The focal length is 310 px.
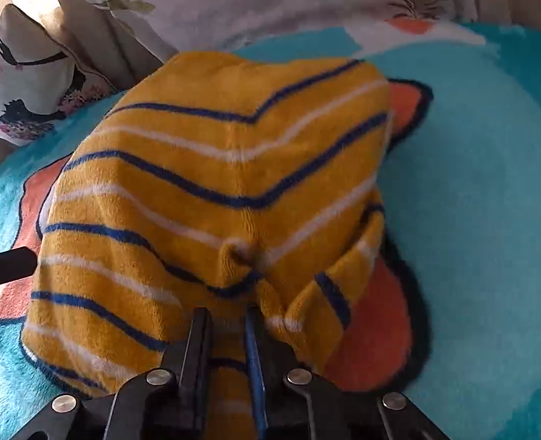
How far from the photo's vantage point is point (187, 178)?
0.136 meters

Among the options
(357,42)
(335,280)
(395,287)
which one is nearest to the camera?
(335,280)

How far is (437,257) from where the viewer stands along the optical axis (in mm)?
137

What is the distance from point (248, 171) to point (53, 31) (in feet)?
1.623

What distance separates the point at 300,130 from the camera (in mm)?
142

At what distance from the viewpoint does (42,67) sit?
1.111ft

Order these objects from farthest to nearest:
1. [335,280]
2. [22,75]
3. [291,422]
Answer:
[22,75] > [335,280] > [291,422]

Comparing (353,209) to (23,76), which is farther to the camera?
(23,76)

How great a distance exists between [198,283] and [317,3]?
1.067 ft

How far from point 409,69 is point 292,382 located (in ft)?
0.847

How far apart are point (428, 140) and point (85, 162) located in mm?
208

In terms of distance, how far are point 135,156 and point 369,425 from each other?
0.472 ft

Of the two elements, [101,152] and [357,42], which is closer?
[101,152]

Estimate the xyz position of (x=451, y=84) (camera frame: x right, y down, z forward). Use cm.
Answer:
(14.7, -10.7, 19.9)

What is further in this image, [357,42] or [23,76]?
[23,76]

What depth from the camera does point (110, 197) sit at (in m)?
0.125

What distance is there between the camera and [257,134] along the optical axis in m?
0.143

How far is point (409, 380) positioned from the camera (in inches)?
4.32

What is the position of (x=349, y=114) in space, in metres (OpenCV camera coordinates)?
(0.040, -0.052, 0.144)

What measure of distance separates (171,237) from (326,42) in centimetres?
28.2

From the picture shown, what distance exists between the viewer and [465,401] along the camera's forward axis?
0.094 m

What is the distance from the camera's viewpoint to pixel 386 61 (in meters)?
0.244

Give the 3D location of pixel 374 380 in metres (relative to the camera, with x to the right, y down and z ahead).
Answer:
(0.047, 0.067, 0.115)
